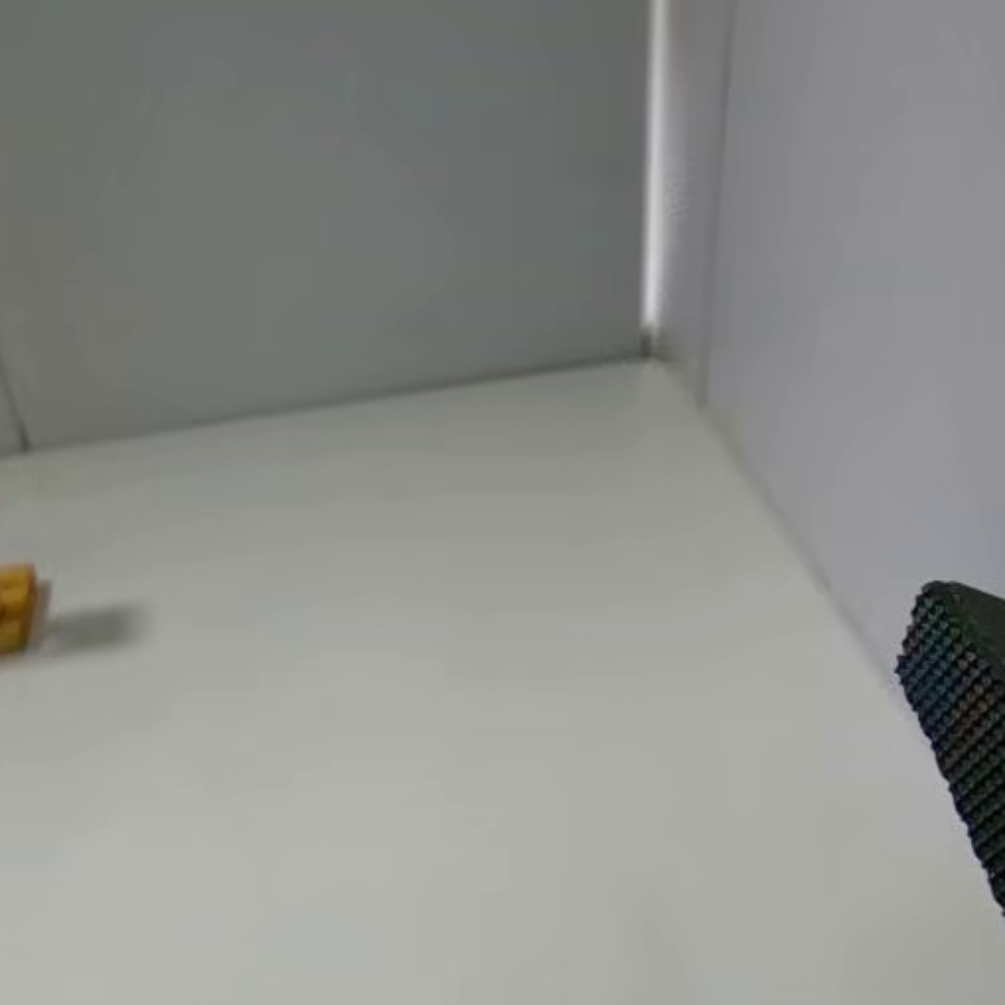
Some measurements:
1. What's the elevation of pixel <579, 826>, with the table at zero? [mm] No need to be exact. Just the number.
0
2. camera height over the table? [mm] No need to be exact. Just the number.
370
